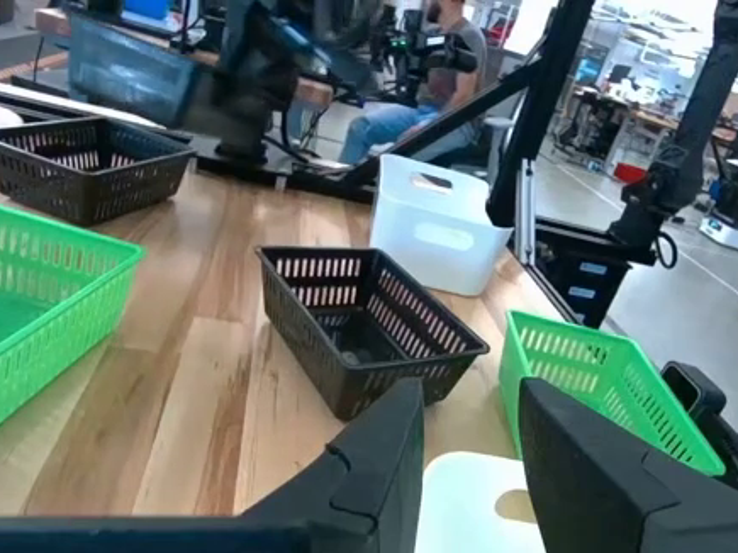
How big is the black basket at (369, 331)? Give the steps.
Physical span ≈ 17.1 cm
Opposite edges: (272, 247), (433, 401)
Span in the image = √((433 − 272)² + (401 − 247)²) = 223 px
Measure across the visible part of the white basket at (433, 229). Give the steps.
Physical span ≈ 13.5 cm
Opposite edges: (374, 210), (503, 246)
Span in the image = √((503 − 374)² + (246 − 210)²) = 134 px
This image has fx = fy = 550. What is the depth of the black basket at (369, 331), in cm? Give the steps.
Distance = focal length × physical span / span in the image = 550 × 17.1 / 223 = 42.2 cm
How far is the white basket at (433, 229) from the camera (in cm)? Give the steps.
Distance = focal length × physical span / span in the image = 550 × 13.5 / 134 = 55.4 cm
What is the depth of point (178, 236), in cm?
51.7
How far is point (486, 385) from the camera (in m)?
0.443
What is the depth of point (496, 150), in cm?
80.2
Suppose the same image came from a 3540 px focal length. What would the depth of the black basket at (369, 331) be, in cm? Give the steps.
Distance = focal length × physical span / span in the image = 3540 × 17.1 / 223 = 271.5 cm
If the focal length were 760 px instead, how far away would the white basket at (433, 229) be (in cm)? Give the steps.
Distance = focal length × physical span / span in the image = 760 × 13.5 / 134 = 76.6 cm
